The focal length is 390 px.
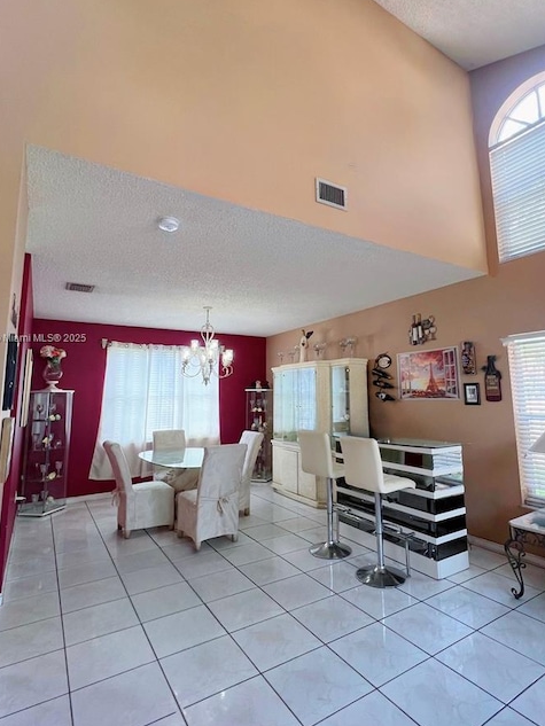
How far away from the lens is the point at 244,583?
128 inches

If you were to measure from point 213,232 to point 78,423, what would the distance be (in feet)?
14.4

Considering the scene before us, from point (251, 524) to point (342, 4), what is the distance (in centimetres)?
517

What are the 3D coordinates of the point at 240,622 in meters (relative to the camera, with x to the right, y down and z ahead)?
(-0.19, 1.71, 2.73)

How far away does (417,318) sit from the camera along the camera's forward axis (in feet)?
14.4

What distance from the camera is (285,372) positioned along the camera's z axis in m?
6.25

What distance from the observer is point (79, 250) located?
3.20 metres

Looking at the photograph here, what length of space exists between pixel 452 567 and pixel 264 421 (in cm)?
421

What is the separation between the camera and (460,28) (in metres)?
3.24

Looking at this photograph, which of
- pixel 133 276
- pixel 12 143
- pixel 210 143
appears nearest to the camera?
pixel 12 143

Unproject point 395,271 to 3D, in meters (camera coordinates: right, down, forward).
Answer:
(1.18, -0.88, 3.55)

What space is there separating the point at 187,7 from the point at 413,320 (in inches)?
137

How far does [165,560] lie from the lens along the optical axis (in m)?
3.80

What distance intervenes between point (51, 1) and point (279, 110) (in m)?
1.31

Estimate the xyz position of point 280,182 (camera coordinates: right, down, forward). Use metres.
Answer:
(0.06, -1.19, 2.49)

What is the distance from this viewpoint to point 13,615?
2967mm

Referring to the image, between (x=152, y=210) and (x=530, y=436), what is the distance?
11.8ft

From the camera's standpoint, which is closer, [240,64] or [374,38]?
[240,64]

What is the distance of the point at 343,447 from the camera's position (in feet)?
11.1

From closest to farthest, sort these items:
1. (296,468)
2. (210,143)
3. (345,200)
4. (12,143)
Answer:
(12,143)
(210,143)
(345,200)
(296,468)

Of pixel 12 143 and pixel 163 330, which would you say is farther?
pixel 163 330

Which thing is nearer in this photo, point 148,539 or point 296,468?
point 148,539

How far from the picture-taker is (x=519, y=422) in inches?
135
